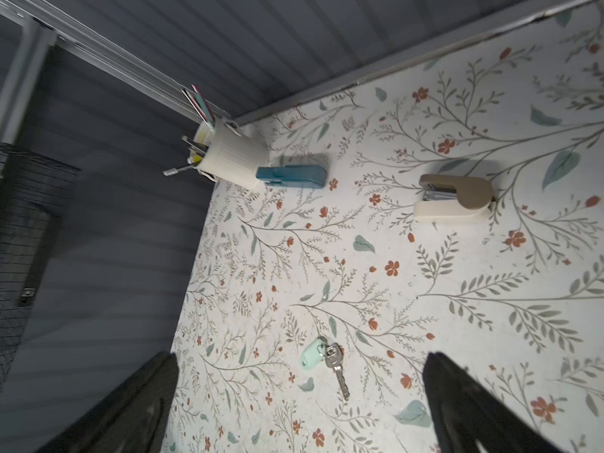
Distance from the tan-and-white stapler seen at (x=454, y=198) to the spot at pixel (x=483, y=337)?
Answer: 11.1 centimeters
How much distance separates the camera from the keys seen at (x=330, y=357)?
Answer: 30.7 centimeters
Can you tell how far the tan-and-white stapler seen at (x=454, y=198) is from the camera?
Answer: 22.8 centimeters
